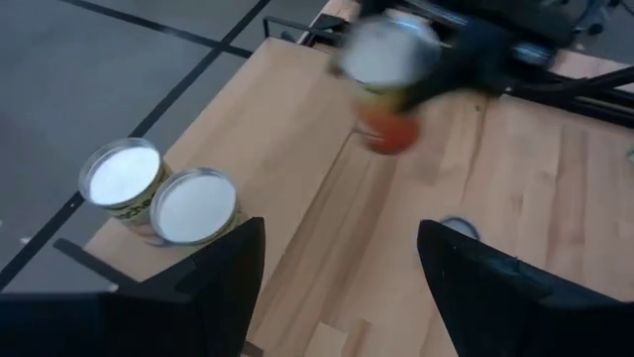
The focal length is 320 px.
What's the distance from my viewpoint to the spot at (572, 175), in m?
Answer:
0.546m
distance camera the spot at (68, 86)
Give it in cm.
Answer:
188.7cm
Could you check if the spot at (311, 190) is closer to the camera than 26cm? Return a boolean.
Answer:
False
